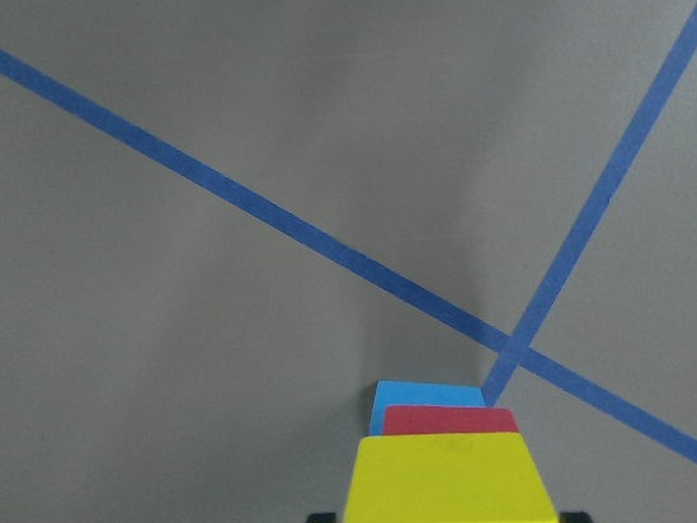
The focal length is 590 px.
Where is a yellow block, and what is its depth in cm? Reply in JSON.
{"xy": [410, 477], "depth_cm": 16.9}
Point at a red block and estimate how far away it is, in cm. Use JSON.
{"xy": [401, 418], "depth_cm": 21.6}
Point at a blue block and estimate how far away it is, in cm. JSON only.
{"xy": [390, 392], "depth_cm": 26.9}
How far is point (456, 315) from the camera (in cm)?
28.0
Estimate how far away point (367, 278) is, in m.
0.280
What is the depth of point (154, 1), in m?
0.271
